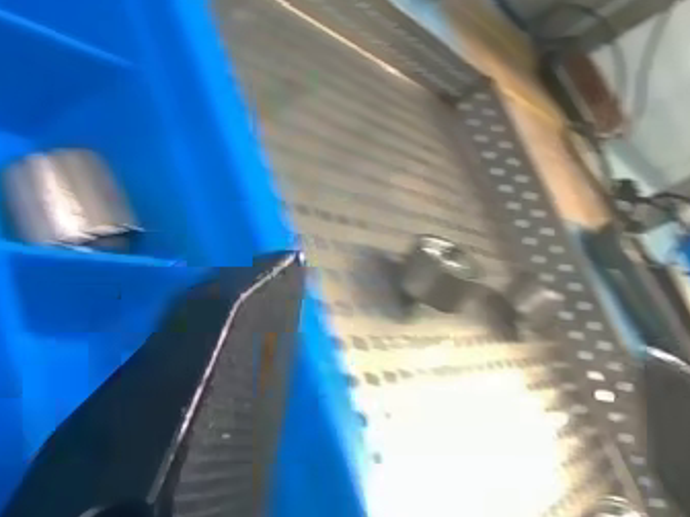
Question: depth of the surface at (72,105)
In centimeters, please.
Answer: approximately 20.8 centimeters

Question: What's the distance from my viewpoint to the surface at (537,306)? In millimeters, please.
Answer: approximately 471 millimeters

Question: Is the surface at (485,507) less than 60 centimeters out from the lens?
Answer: yes

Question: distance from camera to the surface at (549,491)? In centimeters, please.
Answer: approximately 39.9 centimeters

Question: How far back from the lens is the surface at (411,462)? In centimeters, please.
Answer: approximately 30.9 centimeters

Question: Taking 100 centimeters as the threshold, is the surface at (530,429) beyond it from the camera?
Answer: no

